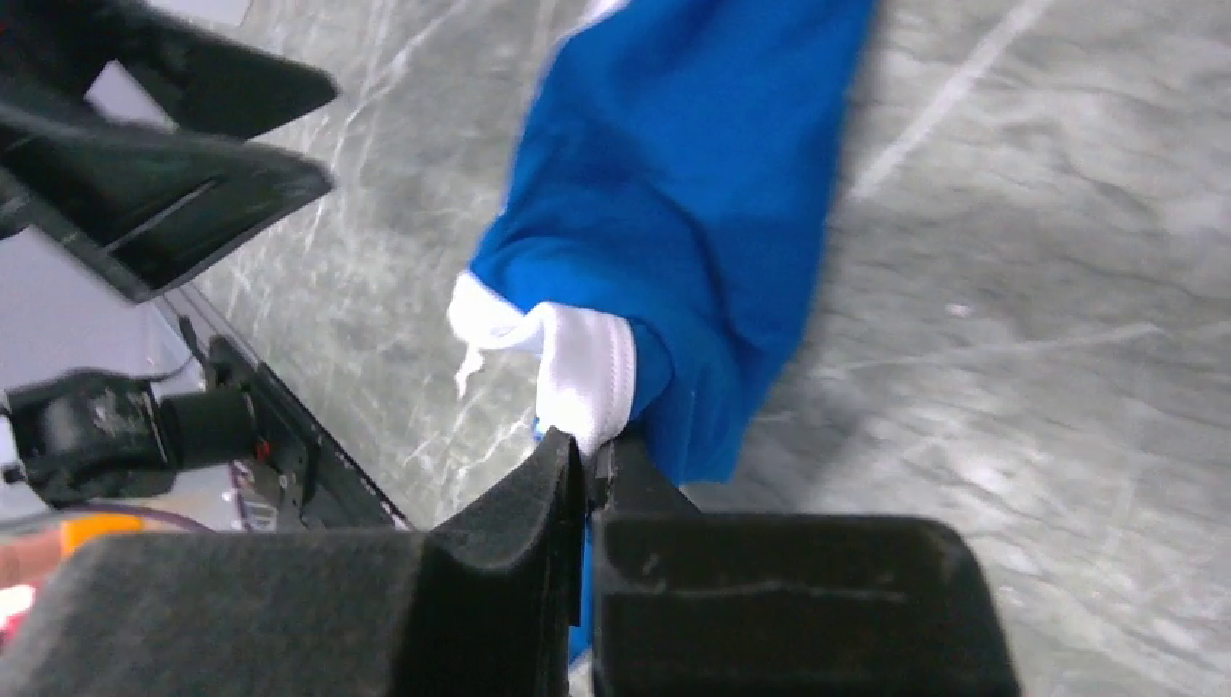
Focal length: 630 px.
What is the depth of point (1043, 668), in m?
0.18
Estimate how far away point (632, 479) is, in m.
0.10
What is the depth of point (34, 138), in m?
0.20
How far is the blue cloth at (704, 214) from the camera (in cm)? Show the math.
True size: about 11.5 cm
Edges: (519, 143), (820, 259)
Apparent size = sqrt((820 - 519)^2 + (259 - 143)^2) = 323 px
Distance from the camera = focal length * true size / apparent size = 630 * 11.5 / 323 = 22.4 cm
